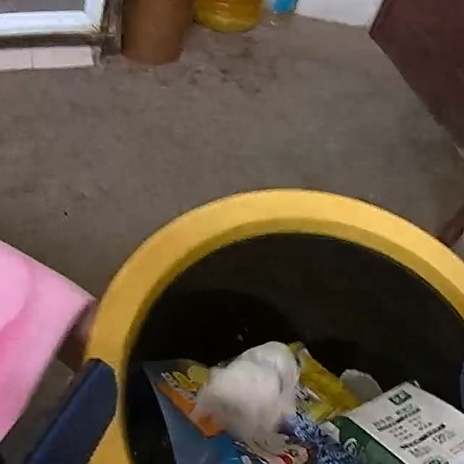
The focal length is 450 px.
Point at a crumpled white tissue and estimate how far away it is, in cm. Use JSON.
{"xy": [254, 385], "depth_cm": 25.3}
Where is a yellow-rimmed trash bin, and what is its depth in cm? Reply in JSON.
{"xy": [216, 243], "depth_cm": 26.4}
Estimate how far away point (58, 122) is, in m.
0.946
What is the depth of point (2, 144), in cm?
85.0
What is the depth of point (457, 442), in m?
0.235
